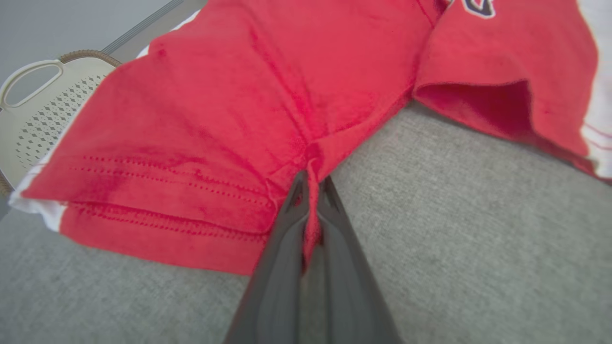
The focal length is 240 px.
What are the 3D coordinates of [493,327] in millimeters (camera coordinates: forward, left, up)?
(71, -59, -53)

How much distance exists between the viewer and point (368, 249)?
80 millimetres

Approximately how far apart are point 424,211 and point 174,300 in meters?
0.094

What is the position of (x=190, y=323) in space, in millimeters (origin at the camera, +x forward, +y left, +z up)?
(76, 39, -54)

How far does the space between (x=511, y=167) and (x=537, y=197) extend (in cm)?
1.4

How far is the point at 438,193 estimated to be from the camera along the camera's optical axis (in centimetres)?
8.6

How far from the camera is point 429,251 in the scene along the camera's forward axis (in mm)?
79

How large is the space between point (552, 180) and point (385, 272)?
7.5cm

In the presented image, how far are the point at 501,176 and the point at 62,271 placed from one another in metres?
0.173

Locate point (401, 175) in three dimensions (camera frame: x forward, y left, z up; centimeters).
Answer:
(8.8, -3.6, -0.4)

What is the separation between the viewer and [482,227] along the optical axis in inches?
3.20

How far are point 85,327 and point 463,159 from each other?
0.502ft

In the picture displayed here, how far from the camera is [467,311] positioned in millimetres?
73

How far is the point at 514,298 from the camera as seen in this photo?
0.073 meters

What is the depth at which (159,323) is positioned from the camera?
7.6cm

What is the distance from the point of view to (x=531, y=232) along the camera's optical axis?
80mm

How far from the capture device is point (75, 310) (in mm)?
79
